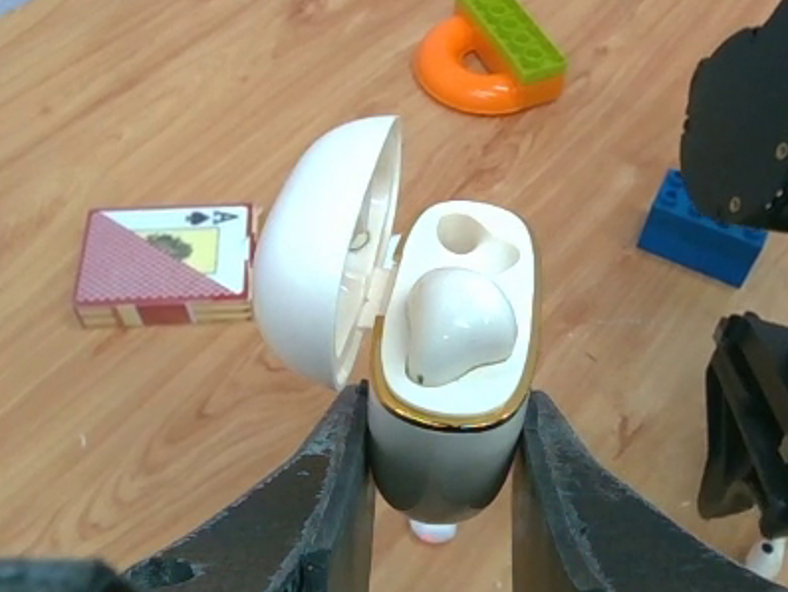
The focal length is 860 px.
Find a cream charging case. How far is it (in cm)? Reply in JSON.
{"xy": [437, 296], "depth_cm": 11.3}
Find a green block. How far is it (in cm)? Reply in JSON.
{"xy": [491, 6], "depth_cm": 57.1}
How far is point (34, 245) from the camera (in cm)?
48.0
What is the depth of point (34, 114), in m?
0.535
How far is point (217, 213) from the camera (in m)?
0.473
